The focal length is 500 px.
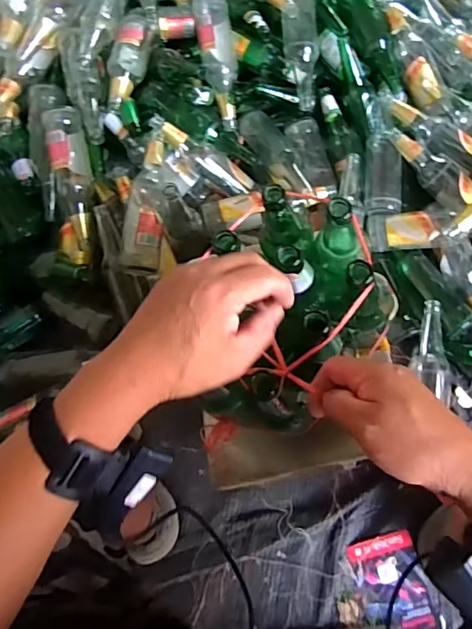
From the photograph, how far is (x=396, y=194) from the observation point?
0.890 meters

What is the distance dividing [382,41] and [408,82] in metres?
0.099

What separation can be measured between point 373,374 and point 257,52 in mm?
803

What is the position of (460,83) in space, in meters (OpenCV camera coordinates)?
(0.470, -0.482, 0.936)

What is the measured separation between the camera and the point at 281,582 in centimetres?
84.9

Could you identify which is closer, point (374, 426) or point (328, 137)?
point (374, 426)

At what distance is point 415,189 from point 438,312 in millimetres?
250

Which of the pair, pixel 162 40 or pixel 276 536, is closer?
pixel 276 536

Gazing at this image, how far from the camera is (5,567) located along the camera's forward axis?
376mm

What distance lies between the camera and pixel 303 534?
84.5 centimetres

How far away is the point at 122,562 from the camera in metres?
0.571

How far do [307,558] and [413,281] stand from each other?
0.492 metres

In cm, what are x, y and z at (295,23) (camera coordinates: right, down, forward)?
(11.5, -56.5, 87.6)

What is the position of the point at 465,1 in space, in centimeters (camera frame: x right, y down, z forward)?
(51.4, -70.1, 97.3)

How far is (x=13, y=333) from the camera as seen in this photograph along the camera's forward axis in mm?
991

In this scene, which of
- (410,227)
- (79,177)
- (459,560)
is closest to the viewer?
(459,560)

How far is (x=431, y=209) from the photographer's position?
908 mm

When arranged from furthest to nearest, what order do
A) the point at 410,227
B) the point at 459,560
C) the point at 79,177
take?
the point at 79,177, the point at 410,227, the point at 459,560

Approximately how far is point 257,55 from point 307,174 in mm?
269

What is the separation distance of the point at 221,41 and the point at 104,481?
82.6 cm

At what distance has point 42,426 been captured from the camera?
1.231 feet

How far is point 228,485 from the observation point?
0.687 meters
